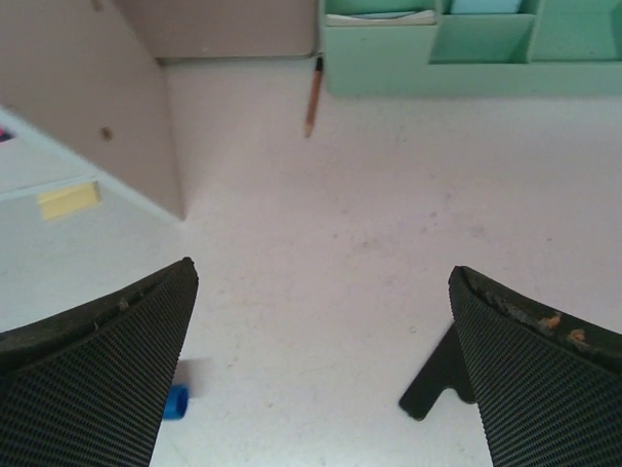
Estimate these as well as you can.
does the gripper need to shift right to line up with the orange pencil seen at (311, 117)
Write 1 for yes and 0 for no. 0
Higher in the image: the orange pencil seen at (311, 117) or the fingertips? the orange pencil seen at (311, 117)
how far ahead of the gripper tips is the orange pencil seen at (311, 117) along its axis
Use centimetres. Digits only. 22.8
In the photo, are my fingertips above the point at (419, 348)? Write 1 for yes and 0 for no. 1
